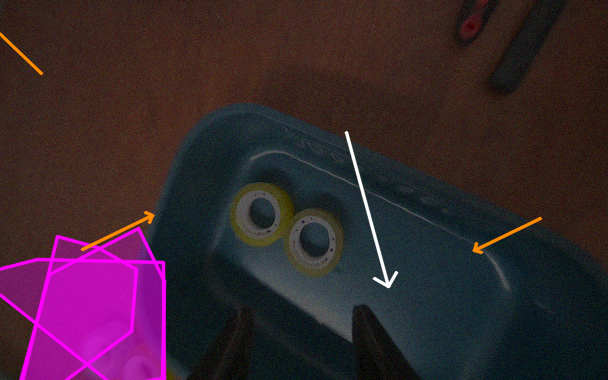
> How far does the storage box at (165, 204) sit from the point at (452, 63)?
Roughly 0.221 m.
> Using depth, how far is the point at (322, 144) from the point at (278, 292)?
Roughly 0.127 m.
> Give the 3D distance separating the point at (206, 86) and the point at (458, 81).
Roughly 0.208 m.
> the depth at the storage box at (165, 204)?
Roughly 0.160 m.
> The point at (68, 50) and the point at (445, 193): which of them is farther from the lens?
The point at (68, 50).
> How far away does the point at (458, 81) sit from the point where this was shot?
Roughly 0.170 m.
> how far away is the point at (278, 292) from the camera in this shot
Roughly 0.201 m.
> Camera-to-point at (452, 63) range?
Roughly 0.171 m.
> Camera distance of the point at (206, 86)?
Roughly 0.221 m.
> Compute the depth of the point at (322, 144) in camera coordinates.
Roughly 0.136 m.
